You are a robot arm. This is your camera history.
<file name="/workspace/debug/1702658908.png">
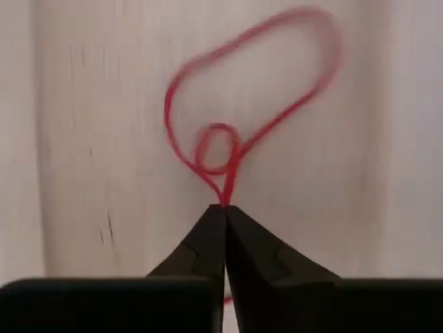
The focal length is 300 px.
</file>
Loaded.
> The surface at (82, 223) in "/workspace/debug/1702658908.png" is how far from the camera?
4.8 inches.
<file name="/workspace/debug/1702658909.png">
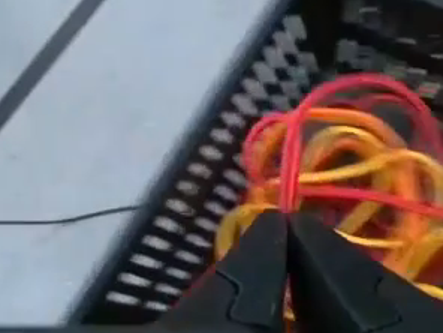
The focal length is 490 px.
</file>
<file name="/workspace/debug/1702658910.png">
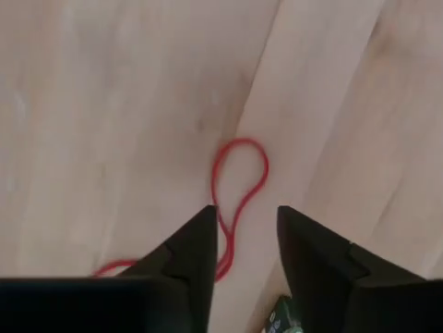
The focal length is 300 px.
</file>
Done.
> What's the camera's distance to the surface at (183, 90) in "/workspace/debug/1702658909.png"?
51.7 inches.
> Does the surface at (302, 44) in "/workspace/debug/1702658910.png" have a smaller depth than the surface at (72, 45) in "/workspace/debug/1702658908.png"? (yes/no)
No.
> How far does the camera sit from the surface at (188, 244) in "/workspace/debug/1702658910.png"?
2.9 inches.
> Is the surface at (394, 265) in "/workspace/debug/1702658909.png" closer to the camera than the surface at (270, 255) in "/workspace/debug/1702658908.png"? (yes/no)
No.
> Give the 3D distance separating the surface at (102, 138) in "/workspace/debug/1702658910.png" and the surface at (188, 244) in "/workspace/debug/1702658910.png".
3.7 inches.
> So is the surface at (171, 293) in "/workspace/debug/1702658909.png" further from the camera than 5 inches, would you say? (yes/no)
Yes.
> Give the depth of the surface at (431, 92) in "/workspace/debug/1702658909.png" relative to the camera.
7.2 inches.
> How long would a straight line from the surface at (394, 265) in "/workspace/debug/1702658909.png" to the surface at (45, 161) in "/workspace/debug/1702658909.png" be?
51.5 inches.
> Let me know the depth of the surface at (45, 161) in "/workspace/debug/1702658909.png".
53.1 inches.
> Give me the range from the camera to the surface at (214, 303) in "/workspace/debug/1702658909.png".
2.6 inches.
